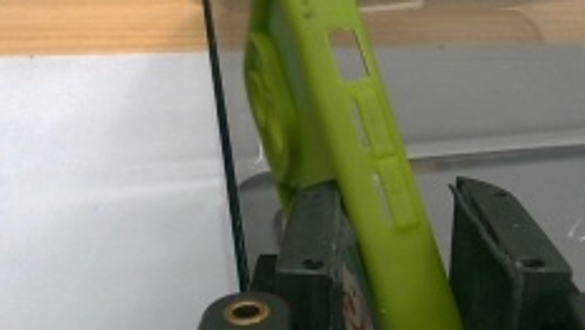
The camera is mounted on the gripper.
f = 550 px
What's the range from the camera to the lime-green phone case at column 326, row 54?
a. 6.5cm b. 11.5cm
b.
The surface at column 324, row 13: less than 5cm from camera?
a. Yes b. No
b.
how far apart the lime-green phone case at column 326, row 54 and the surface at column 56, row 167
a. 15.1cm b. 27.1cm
a.
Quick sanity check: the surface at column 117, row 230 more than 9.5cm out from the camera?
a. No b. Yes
b.
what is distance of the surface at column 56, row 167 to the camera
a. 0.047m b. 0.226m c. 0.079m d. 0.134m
b.
